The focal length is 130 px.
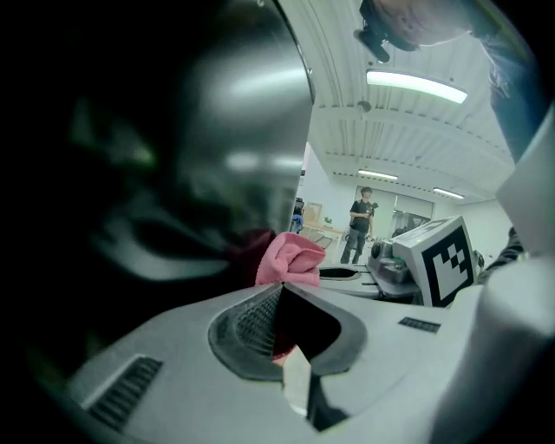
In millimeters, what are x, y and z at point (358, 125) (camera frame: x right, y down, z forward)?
(1559, -1873, 2095)

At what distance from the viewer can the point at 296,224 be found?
1858 mm

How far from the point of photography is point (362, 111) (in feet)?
4.43

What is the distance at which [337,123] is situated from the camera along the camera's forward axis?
2272 millimetres

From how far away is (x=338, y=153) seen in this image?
11.814ft

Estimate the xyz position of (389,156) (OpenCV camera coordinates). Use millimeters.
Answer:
(2861, -1622, 2687)

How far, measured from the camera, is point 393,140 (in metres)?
2.08

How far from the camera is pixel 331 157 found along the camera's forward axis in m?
3.88

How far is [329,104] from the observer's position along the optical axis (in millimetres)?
1815

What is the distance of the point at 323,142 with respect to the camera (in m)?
3.21

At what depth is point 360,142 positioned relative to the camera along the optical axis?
8.716 ft
